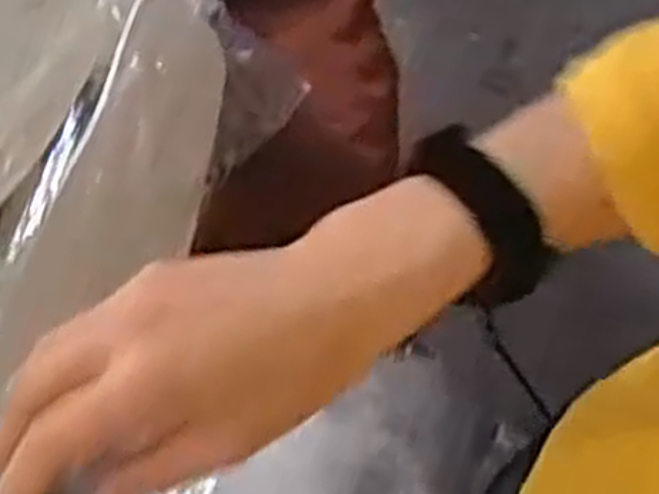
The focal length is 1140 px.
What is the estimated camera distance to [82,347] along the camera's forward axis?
391 millimetres

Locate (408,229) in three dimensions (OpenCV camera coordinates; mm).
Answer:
(28, -6, 406)

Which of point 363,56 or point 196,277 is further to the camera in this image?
point 363,56

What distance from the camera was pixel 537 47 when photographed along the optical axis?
1.602 m

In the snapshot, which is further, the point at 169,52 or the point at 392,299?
the point at 169,52

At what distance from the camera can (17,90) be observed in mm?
553

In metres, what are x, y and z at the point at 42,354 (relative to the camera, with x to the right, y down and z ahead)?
(-0.103, 0.039, 0.404)

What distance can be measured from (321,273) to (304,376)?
1.46 inches

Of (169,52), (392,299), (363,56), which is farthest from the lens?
(363,56)

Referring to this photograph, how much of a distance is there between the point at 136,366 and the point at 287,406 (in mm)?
56

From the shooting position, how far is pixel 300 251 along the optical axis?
41.4cm

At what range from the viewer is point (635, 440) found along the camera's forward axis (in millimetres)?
432

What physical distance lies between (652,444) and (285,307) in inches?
5.57

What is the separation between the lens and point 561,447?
46.2cm

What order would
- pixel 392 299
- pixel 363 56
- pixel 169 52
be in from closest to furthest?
1. pixel 392 299
2. pixel 169 52
3. pixel 363 56

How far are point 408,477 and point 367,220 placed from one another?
0.188 m

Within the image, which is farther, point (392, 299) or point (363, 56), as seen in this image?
point (363, 56)

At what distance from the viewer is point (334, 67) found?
2.306 ft

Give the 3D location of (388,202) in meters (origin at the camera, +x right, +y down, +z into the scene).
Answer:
(0.021, -0.016, 0.414)

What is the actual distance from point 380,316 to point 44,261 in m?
0.203

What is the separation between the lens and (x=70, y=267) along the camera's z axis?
0.541m

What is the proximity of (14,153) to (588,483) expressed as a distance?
11.76 inches

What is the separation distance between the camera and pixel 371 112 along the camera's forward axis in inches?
27.48
